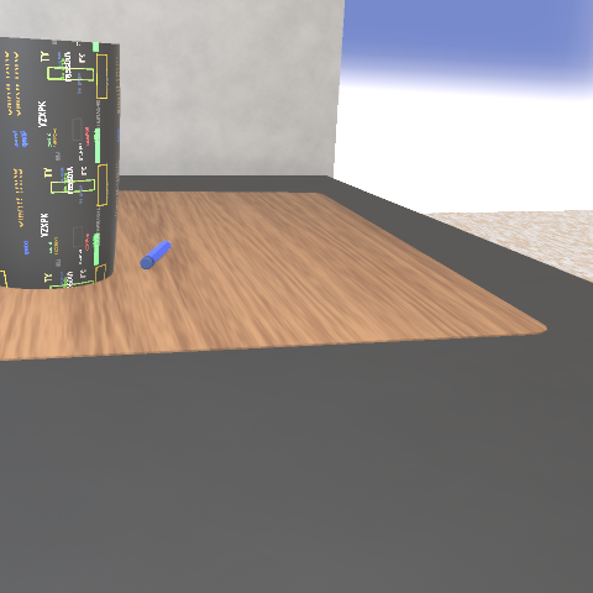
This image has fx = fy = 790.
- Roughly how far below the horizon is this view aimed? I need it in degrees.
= 17
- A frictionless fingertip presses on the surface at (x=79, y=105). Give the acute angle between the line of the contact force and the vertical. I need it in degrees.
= 89
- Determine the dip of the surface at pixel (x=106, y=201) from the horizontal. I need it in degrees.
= 87
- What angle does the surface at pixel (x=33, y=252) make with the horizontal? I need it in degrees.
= 86
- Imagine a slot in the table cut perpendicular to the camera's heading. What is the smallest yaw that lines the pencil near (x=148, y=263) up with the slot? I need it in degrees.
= 85
